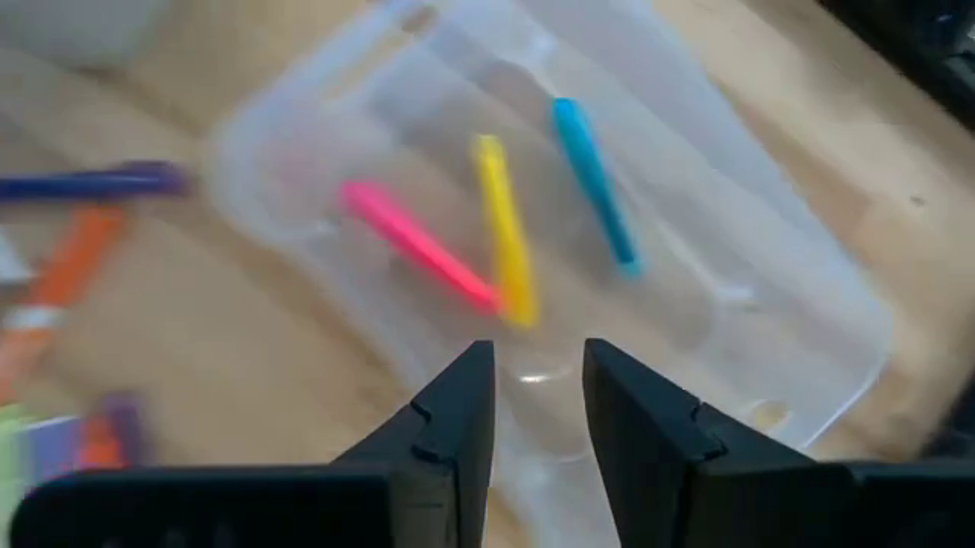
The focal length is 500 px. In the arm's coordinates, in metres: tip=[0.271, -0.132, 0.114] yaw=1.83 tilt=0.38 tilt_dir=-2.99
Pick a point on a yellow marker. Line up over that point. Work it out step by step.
Yellow marker: pixel (512, 261)
Where the gripper would land: (509, 319)
Offset right in the picture ~ 0.001 m
Offset up in the picture ~ 0.026 m
Picture right, in the arm's axes = (cos(yaw), sin(yaw)) = (cos(1.83), sin(1.83)) = (-0.256, 0.967)
Picture up, in the arm's axes = (-sin(yaw), cos(yaw)) = (-0.967, -0.256)
Move = offset right * picture right + offset up * picture up = 0.001 * (-0.256, 0.967) + 0.026 * (-0.967, -0.256) = (-0.025, -0.006) m
New position = tip + move = (0.271, -0.132) + (-0.025, -0.006) = (0.246, -0.138) m
Length of the move = sqrt((-0.025)**2 + (-0.006)**2) = 0.026 m
Lined up to begin with (within 0.02 m)? 0.026 >= 0.02, so no
